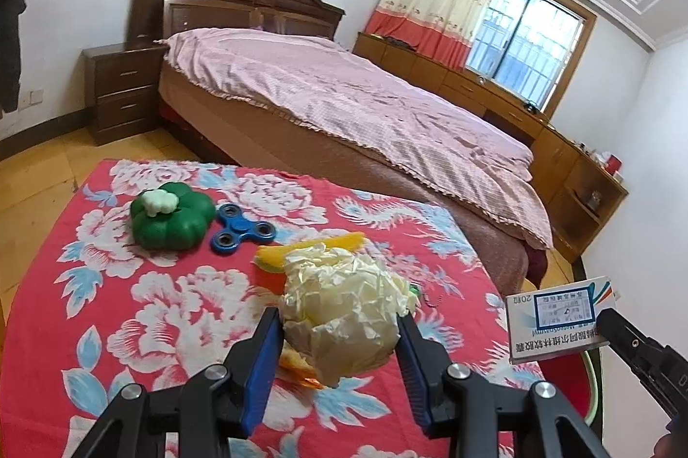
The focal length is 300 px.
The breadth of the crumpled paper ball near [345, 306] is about 0.048 meters.
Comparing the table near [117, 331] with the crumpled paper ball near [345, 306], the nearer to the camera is the crumpled paper ball.
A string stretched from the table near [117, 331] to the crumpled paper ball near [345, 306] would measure 0.199 meters.
